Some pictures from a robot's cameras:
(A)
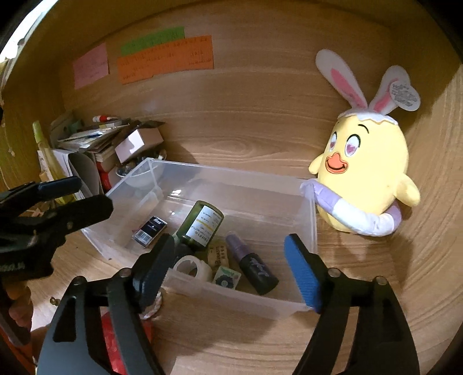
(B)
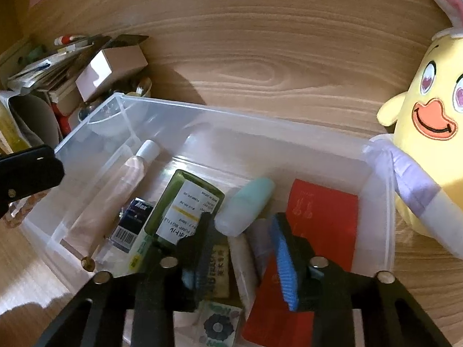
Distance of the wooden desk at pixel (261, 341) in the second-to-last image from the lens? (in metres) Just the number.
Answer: 0.132
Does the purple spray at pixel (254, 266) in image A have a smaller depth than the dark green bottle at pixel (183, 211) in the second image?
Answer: No.
